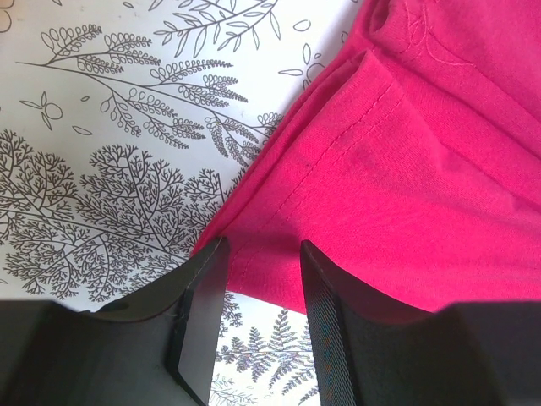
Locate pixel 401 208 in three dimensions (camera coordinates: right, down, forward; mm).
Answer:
(64, 1, 154)

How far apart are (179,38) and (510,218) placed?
17.2 centimetres

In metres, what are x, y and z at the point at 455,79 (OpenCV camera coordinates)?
(0.076, -0.050, 0.130)

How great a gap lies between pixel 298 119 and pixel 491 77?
0.079 metres

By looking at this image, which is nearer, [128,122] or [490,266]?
[128,122]

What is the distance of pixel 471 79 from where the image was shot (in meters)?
0.130

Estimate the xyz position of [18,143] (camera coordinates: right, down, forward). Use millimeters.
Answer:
(-89, -23, 119)

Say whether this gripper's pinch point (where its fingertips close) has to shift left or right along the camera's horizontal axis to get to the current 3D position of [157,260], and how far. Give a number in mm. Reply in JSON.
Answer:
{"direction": "left", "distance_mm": 47}

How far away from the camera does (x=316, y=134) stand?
132mm

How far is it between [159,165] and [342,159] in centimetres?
7.5

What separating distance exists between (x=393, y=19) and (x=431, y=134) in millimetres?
50

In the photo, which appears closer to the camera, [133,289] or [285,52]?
[285,52]

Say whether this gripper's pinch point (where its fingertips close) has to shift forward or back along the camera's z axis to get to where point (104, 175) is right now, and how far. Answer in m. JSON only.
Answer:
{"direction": "back", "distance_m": 0.019}

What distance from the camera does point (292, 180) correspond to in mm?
140

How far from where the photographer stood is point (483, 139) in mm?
145

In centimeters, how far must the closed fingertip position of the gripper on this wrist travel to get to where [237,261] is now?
1.6

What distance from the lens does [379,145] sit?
0.136 metres

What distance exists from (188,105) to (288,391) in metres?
0.187

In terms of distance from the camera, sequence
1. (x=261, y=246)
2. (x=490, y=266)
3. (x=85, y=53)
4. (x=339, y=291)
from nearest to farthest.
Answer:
(x=339, y=291) < (x=85, y=53) < (x=261, y=246) < (x=490, y=266)

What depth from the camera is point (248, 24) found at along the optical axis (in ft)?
0.376

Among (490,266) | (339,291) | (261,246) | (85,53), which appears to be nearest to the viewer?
(339,291)

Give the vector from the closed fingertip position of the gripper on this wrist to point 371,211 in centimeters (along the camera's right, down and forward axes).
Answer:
(5.1, -1.6, 0.3)

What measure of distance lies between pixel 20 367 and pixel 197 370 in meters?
0.065

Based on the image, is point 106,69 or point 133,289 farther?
point 133,289

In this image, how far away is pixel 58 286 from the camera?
0.149 m

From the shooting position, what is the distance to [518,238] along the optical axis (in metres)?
0.172

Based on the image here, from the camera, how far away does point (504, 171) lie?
151mm
